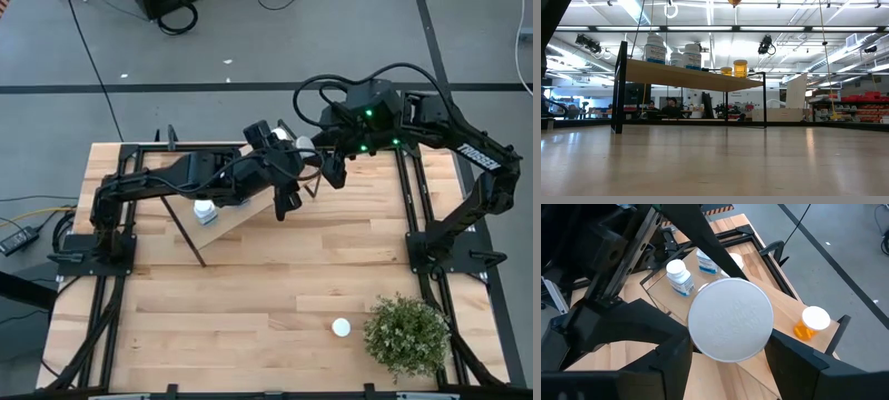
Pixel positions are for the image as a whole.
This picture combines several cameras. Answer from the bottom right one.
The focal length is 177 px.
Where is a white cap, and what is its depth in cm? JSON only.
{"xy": [731, 320], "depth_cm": 9.2}
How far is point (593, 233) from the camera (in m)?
0.091
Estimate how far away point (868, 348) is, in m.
1.259
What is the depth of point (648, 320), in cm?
12.5
